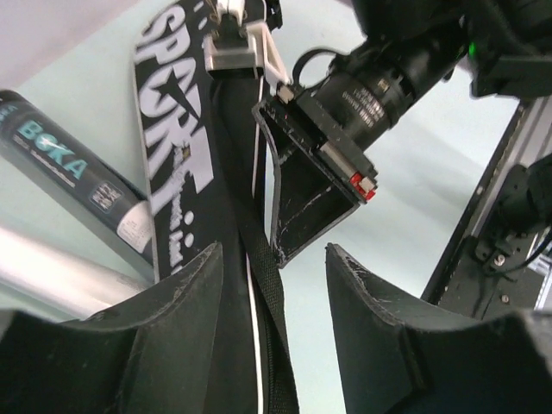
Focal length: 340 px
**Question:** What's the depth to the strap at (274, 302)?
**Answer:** about 239 millimeters

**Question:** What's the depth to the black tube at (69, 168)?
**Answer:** about 429 millimeters

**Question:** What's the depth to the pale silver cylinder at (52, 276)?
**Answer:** about 384 millimeters

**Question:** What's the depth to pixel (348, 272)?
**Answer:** about 106 millimeters

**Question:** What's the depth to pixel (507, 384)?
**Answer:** about 38 millimeters

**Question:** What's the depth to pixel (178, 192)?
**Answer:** about 358 millimeters

